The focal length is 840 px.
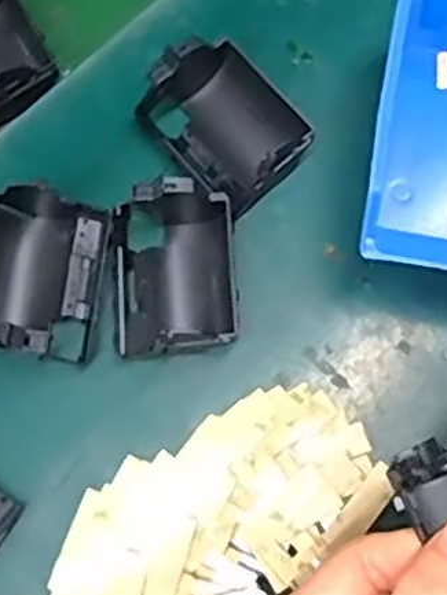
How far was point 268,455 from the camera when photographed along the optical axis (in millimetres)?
353

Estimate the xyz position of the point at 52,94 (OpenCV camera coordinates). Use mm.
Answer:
(-82, -98, 405)

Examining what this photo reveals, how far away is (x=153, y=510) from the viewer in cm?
34.2

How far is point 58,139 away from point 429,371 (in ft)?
0.662

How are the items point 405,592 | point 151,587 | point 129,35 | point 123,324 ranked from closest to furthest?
point 405,592 < point 151,587 < point 123,324 < point 129,35

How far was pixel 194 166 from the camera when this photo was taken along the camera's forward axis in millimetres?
391

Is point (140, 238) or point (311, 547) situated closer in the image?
point (311, 547)

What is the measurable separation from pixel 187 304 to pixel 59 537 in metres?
0.111

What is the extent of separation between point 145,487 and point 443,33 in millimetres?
252

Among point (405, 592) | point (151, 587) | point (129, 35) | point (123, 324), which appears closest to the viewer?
point (405, 592)

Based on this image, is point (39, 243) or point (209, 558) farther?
point (39, 243)

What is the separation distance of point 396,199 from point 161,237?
109 mm

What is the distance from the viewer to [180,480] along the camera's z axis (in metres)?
0.347

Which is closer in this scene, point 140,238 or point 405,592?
point 405,592

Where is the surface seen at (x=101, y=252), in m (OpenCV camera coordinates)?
(-0.055, -0.020, 0.378)

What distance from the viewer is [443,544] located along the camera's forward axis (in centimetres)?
24.3

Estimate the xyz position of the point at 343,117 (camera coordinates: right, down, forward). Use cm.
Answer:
(5.7, -8.6, 40.1)

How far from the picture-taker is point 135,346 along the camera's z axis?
14.29 inches

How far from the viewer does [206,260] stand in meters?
0.375

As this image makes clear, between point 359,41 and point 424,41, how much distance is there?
1.24 inches

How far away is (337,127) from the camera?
1.311 feet

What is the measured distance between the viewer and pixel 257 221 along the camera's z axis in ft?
1.265

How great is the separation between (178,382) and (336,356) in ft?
0.232
